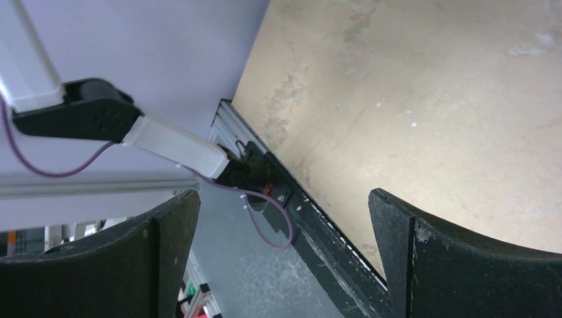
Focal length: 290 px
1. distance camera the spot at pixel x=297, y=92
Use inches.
The spot at pixel x=297, y=92 sits about 24.7 inches away.
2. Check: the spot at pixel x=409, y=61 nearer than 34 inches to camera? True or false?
true
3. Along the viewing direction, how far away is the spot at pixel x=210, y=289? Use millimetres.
I'd say 896 millimetres.
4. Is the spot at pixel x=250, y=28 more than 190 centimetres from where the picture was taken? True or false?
false
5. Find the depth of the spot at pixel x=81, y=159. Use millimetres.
Roughly 745 millimetres.
